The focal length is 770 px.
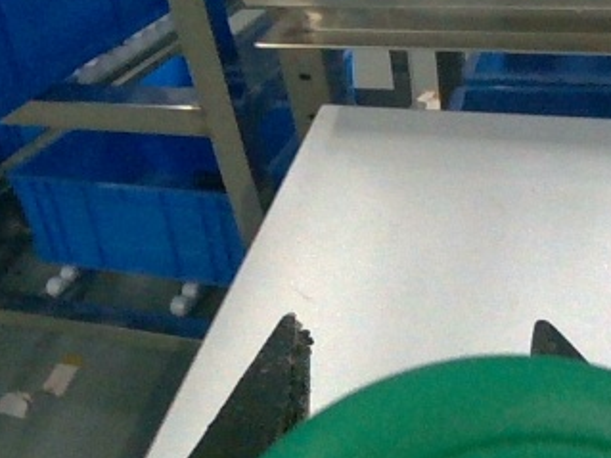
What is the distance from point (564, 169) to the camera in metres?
0.510

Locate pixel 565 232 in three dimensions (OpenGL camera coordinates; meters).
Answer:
(0.162, -0.002, -0.470)

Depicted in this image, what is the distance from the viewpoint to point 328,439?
0.276ft

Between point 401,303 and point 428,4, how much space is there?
0.196 meters

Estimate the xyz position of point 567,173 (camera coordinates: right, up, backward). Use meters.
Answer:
(0.178, 0.038, -0.508)

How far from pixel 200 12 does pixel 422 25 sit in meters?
0.263

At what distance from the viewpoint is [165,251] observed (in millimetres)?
1189

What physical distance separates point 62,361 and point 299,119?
3.019 ft

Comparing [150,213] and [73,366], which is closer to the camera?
[150,213]

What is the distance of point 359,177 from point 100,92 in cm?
41.3

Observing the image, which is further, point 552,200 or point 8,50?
point 8,50

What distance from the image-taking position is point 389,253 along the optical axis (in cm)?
48.9

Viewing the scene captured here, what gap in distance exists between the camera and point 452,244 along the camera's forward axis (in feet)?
1.585

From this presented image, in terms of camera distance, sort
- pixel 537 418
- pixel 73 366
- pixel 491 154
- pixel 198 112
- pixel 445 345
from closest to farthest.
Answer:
1. pixel 537 418
2. pixel 445 345
3. pixel 491 154
4. pixel 198 112
5. pixel 73 366

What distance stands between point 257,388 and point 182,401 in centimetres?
35.8

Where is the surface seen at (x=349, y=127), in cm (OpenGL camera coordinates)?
(3.5, 8.0, -59.2)

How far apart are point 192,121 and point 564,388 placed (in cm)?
74.1

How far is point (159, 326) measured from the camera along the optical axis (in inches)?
45.08

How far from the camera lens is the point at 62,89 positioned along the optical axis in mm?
862

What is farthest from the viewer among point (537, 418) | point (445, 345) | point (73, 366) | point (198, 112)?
point (73, 366)

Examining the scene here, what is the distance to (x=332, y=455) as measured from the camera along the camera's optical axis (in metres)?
0.082

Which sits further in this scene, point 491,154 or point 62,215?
point 62,215

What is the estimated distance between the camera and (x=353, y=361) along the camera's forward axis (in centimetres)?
43.5
